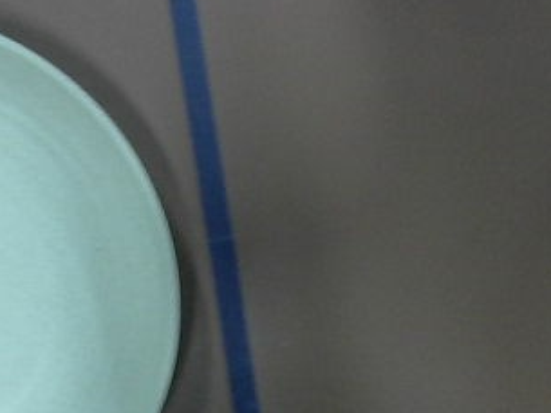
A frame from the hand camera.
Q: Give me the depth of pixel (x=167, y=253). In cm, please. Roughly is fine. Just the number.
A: 28
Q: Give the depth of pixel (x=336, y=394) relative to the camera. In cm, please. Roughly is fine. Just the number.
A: 32
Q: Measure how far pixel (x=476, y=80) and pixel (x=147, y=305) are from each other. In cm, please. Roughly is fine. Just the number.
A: 15
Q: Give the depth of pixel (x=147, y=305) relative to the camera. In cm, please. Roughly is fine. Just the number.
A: 29
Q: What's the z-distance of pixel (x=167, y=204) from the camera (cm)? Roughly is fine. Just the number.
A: 31
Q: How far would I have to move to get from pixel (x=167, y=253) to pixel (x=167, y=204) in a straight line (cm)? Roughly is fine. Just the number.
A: 3
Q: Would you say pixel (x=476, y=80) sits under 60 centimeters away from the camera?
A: yes
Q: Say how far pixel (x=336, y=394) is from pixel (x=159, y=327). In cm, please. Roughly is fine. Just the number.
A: 8
